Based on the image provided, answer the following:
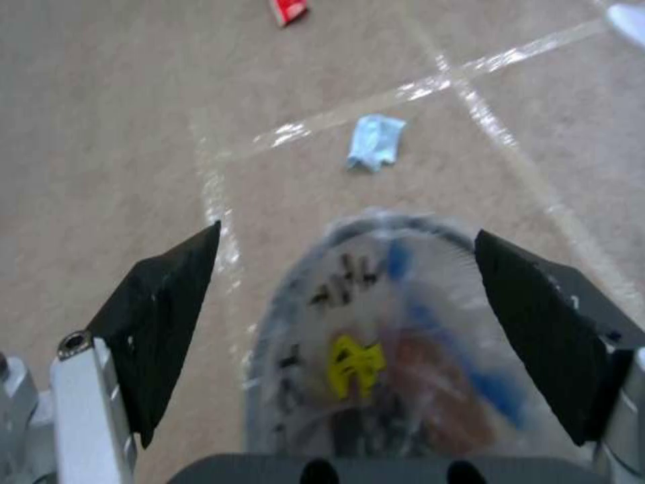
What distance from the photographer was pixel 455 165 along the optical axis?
68.9 centimetres

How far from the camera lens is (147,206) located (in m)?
0.636

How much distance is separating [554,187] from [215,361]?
0.692m

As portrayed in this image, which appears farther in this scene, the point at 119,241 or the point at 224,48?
the point at 224,48

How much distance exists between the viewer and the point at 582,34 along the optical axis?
0.892 m

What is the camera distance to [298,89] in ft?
2.626

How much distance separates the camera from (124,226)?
0.612m

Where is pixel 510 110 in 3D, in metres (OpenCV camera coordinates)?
(0.443, -0.230, 0.762)

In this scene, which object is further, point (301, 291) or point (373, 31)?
point (373, 31)

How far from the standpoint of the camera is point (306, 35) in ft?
2.960

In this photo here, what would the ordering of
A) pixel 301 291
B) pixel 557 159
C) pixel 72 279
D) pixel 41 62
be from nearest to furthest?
pixel 301 291, pixel 72 279, pixel 557 159, pixel 41 62

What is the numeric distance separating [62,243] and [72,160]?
0.174 metres

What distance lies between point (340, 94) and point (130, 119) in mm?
494

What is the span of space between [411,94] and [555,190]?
1.129 ft

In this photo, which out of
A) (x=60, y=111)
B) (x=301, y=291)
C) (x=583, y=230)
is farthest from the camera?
(x=60, y=111)

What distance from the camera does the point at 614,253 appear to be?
0.595 meters

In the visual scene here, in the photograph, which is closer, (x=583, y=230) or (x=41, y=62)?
(x=583, y=230)

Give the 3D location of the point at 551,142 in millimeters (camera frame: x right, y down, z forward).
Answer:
(507, -163, 715)

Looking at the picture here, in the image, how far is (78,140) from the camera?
724mm

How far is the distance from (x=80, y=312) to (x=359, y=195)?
0.509m

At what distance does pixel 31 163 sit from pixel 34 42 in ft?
1.315

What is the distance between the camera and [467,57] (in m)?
0.851

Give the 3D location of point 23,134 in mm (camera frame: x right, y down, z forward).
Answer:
(-677, -182, 737)
